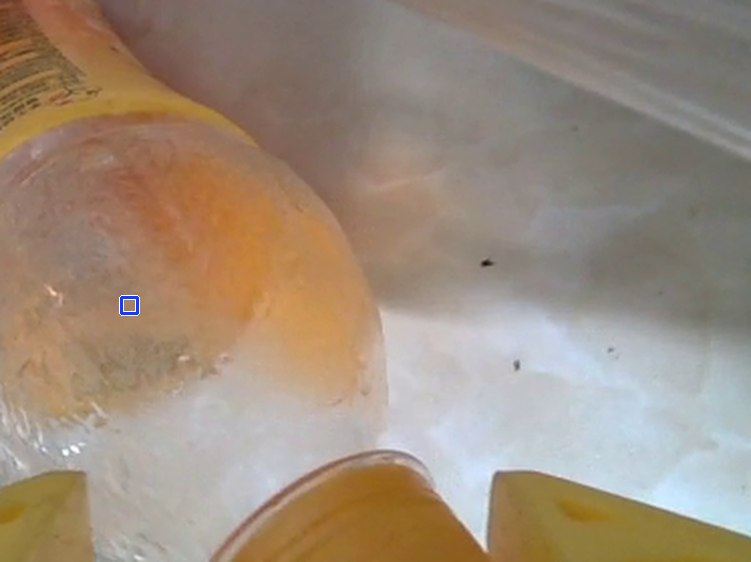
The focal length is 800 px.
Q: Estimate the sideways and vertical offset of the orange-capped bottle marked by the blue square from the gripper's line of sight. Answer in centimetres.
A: Left 2.0 centimetres; up 2.0 centimetres
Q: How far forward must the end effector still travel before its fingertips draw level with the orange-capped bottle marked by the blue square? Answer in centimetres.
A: 1.3 centimetres
